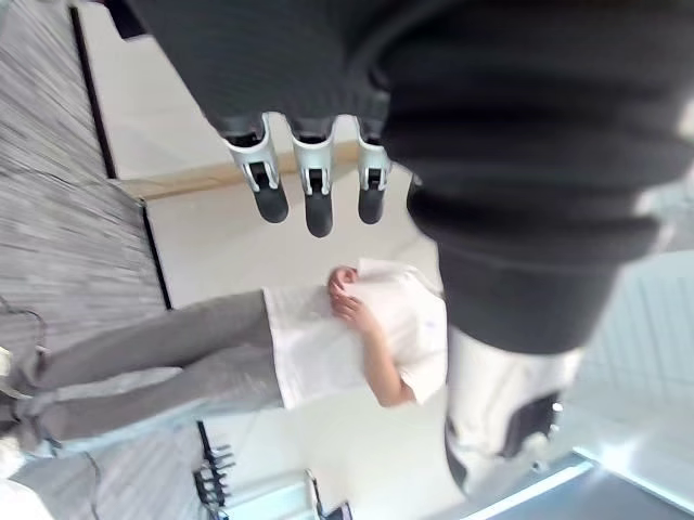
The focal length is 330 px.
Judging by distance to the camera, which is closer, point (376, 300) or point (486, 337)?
point (486, 337)

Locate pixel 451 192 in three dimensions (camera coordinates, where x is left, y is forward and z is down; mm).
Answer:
(-21, 71, -17)

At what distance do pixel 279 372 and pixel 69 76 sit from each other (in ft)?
5.05

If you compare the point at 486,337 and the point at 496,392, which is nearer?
the point at 486,337

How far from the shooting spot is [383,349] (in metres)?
0.89

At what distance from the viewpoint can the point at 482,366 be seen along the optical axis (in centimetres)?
12.3

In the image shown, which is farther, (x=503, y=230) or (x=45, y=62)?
(x=45, y=62)

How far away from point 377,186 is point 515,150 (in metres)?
0.11

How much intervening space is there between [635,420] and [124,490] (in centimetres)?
281.2

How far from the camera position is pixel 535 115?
5.1cm

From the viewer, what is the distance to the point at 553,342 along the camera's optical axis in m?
0.09

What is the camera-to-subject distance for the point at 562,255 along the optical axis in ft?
0.22

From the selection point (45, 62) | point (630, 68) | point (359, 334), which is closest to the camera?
point (630, 68)

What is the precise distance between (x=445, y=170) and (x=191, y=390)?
95.6 cm

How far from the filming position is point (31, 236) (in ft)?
3.26

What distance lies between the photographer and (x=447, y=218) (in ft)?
0.24

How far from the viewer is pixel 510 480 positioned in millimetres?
230

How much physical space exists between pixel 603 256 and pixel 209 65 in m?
0.09

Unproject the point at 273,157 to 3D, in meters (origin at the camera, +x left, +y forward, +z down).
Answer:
(0.033, 0.132, -0.045)

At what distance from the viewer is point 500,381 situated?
0.410 ft

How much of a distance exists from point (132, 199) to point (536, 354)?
79.08 inches

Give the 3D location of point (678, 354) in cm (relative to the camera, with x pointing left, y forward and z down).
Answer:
(-181.3, 183.9, 47.8)

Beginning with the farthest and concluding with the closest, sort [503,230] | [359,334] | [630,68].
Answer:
[359,334] > [503,230] > [630,68]
